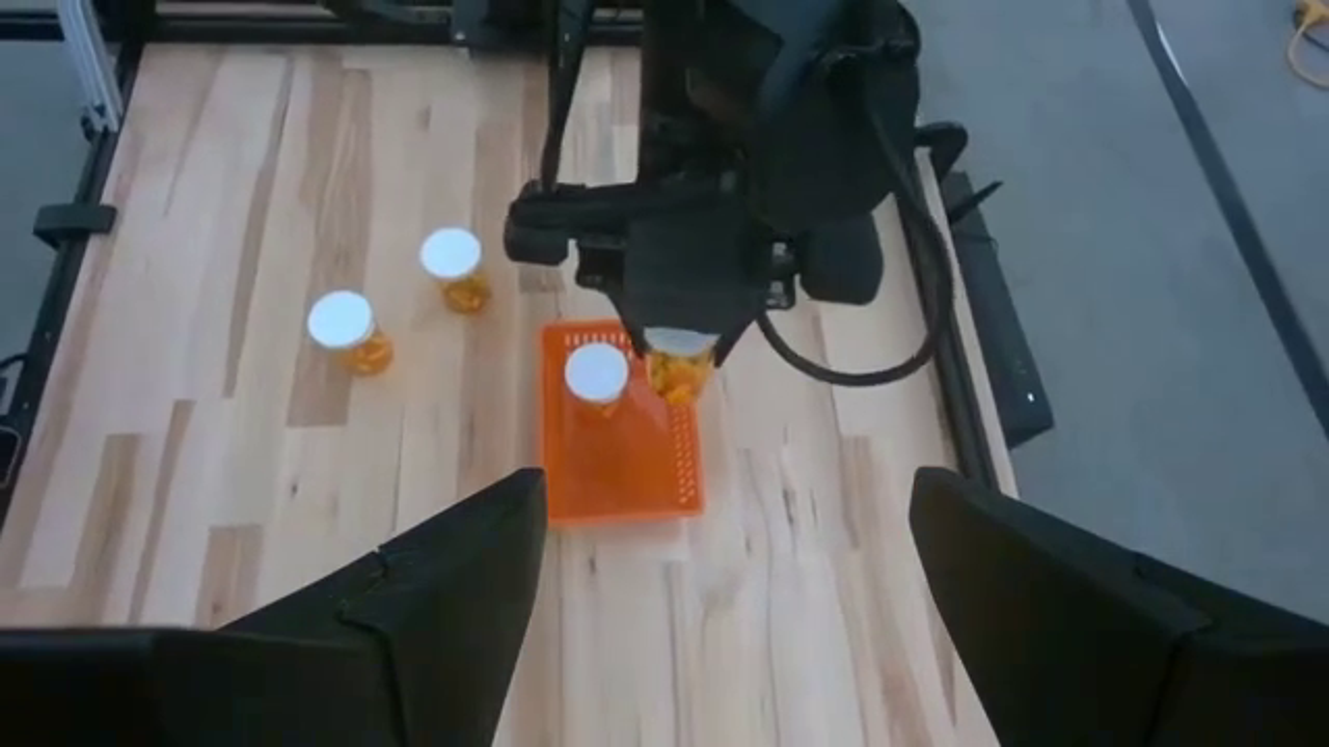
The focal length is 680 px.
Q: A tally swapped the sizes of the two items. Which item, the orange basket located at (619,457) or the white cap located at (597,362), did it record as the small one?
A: The orange basket.
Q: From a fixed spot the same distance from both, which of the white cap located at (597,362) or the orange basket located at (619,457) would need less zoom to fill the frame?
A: The orange basket.
